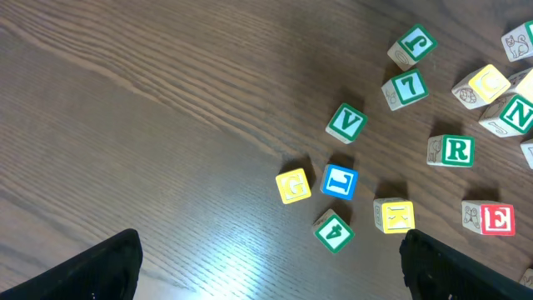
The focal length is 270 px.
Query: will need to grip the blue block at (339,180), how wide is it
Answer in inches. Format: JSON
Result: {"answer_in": 1.3}
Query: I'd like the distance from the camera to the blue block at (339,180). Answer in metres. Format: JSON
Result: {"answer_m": 0.271}
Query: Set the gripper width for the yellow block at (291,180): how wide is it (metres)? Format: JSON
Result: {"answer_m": 0.030}
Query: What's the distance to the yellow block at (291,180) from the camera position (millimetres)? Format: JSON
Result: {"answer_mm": 276}
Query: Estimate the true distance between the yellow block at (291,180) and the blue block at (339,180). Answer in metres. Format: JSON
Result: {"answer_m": 0.047}
